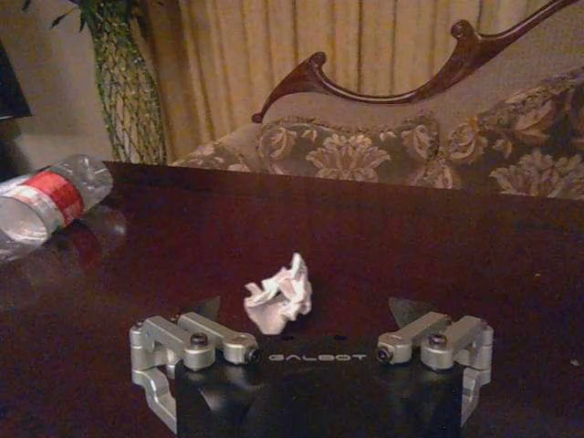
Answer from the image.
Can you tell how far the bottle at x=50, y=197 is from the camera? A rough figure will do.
About 38 centimeters.

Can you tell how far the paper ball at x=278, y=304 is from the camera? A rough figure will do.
About 24 centimeters.

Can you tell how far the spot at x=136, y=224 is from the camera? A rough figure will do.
About 40 centimeters.

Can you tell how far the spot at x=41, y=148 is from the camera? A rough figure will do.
About 228 centimeters.

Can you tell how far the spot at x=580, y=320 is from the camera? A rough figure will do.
About 22 centimeters.

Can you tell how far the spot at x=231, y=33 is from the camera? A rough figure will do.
About 216 centimeters.

